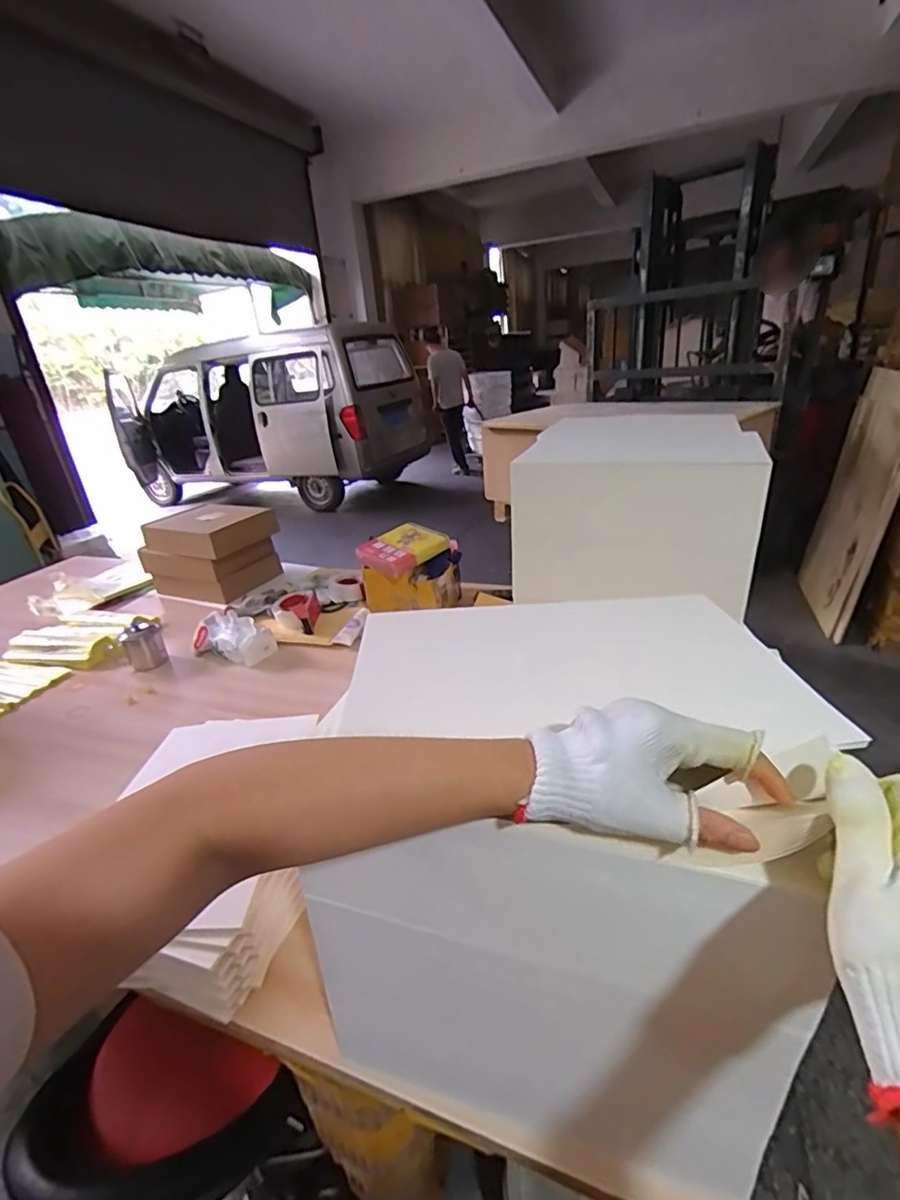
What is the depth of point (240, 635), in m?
1.39
